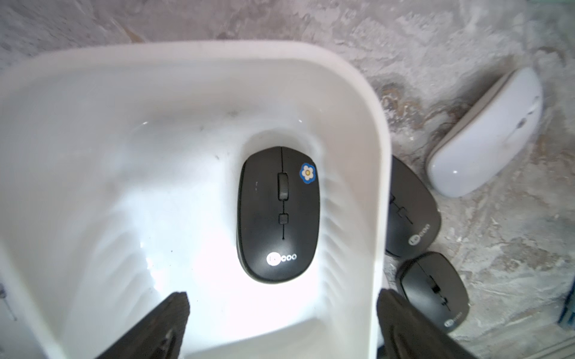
Question: A gripper sweeps horizontally across the image from the left edge to the right edge. Which does it pass first, the black mouse near column 278, row 196 or the white mouse near column 494, row 130?
Answer: The black mouse.

Question: For someone facing the camera, would it be right to tell them the white mouse near column 494, row 130 is on their left compared to the black mouse near column 278, row 196?
Answer: Yes.

